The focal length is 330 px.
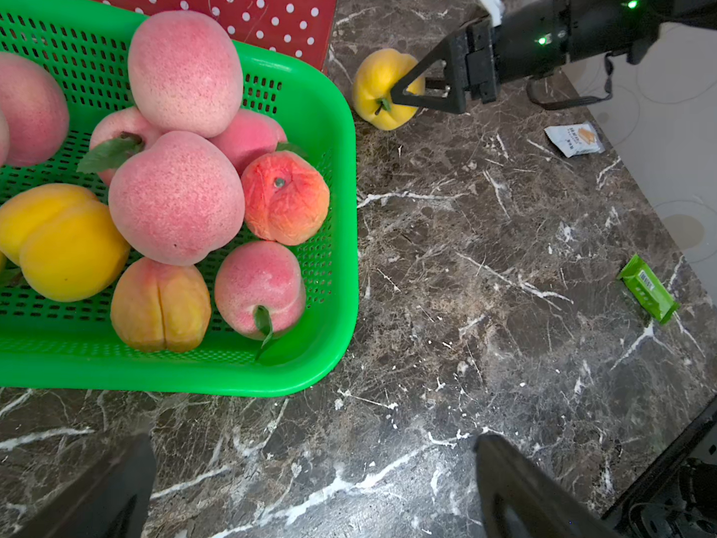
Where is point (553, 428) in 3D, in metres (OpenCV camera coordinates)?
(0.210, 0.165, 0.408)

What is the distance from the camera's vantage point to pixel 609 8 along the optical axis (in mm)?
297

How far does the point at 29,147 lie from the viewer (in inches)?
9.04

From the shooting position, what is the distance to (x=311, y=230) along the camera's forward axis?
0.864 feet

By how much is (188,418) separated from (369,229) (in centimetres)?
25.4

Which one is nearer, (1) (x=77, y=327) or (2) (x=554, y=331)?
(1) (x=77, y=327)

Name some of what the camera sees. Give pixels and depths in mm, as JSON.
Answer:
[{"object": "green basket", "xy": [303, 371], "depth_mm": 218}]

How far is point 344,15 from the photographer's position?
47.8 cm

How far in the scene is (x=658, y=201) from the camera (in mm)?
661

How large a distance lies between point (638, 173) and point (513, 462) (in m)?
0.764

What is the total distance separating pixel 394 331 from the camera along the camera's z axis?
364 millimetres

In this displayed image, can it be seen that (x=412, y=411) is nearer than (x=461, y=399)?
Yes

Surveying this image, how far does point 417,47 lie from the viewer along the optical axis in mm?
516

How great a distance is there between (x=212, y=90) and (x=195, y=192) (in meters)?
0.079

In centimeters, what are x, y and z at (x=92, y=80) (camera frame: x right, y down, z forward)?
(-23.9, -15.9, 26.6)

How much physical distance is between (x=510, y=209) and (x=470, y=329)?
0.181 metres

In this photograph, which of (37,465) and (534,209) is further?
(534,209)

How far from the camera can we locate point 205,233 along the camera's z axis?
7.74 inches
